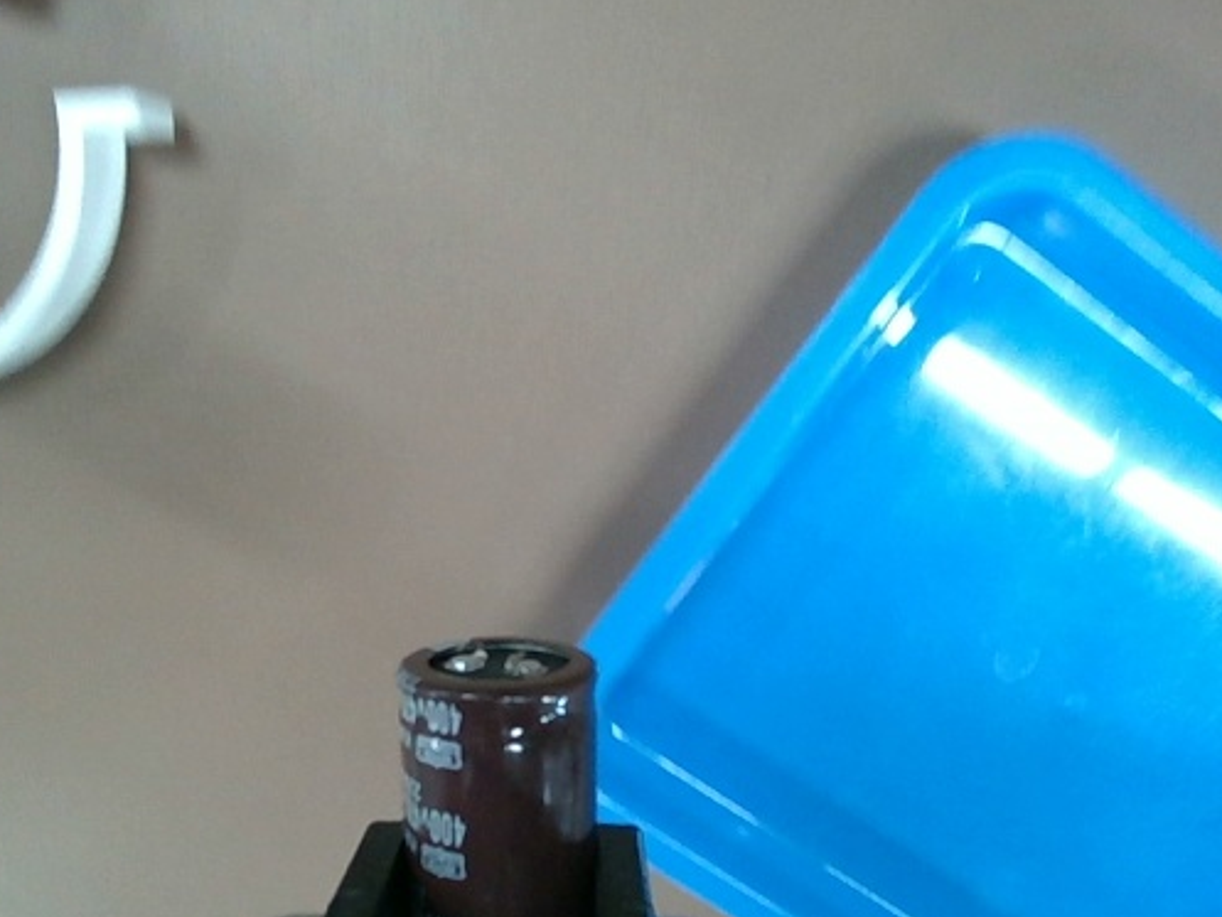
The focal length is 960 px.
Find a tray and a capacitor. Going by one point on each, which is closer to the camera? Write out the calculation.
Tray: pixel (802, 588), depth ≈ 33.4 cm
Capacitor: pixel (497, 859), depth ≈ 13.5 cm
Comparison: 13.5 < 33.4
Answer: capacitor
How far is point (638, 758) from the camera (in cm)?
34.7
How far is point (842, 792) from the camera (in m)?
0.35
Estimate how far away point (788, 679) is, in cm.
34.3
